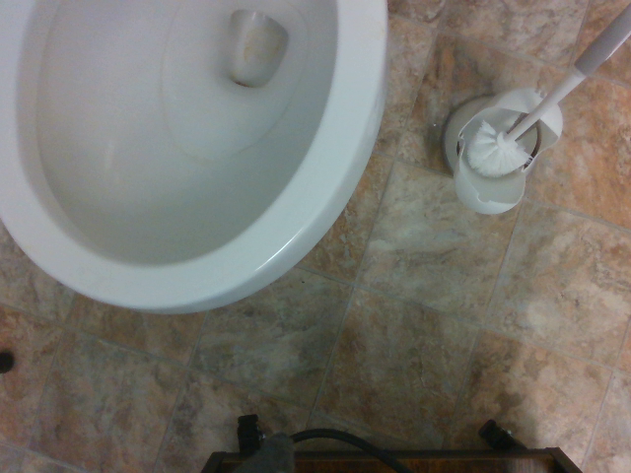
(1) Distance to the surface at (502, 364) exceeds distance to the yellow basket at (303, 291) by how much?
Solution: I don't see any yellow basket in this image.
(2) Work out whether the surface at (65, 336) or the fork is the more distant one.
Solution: I don't see any fork in this image.
(3) Is it the case that the brush lies farther from the camera than the surface at (269, 93)? Yes or no?
Solution: No
